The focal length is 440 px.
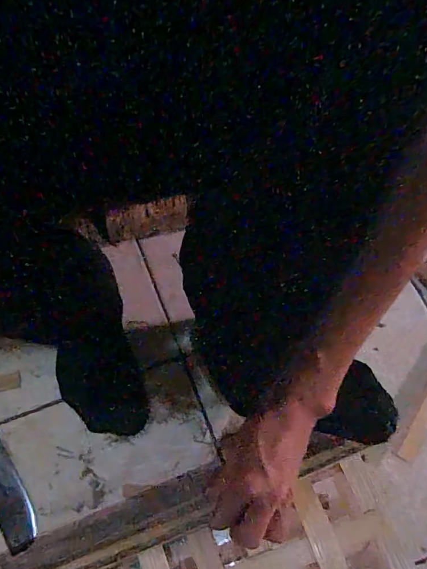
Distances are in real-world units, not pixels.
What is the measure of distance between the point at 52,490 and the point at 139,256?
0.296 m

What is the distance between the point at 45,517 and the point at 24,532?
0.025 metres

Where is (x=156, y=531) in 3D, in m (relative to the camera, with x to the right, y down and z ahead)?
(-0.056, 0.242, 0.389)

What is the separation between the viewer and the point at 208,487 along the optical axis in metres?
0.400

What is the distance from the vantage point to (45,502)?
17.40 inches

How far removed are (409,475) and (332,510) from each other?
122mm

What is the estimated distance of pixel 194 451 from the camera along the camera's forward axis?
46.6 cm

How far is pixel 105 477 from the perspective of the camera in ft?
1.488

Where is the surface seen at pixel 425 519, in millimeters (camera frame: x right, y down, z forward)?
(223, 253, 438)

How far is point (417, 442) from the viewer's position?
1.560 feet

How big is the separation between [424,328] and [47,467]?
47.2cm

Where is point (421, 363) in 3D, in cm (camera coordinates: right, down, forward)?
(24.3, 10.1, 51.8)

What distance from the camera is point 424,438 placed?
47.8cm

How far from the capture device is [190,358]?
0.513 metres

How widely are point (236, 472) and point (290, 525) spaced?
0.226 ft

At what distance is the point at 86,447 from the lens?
467 millimetres

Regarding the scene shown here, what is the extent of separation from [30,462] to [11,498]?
0.041 metres

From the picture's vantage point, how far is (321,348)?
0.369 meters
